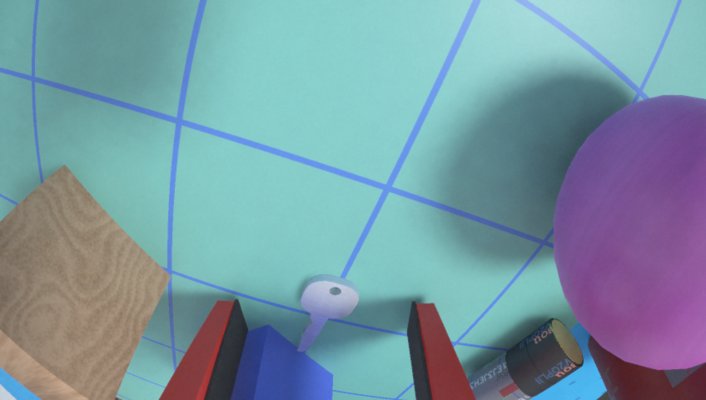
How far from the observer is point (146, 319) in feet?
0.304

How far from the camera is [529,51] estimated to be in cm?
7.0

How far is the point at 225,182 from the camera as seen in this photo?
0.297ft

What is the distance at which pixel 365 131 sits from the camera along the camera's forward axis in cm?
8.3

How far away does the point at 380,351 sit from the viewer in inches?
5.28

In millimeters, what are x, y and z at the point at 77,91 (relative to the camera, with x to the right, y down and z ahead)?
(-80, -32, 74)

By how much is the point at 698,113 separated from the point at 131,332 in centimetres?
15.3

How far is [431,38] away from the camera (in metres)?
0.070

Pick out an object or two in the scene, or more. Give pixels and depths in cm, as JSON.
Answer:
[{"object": "key", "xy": [325, 304], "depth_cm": 11.3}, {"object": "battery", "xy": [529, 365], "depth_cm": 11.5}, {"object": "ball", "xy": [638, 233], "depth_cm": 4.4}, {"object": "cube", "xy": [72, 293], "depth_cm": 7.3}]

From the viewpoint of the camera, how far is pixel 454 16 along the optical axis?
6.7cm

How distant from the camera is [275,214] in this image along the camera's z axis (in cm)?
9.6

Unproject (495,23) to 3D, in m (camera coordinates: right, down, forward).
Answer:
(0.033, -0.041, 0.068)
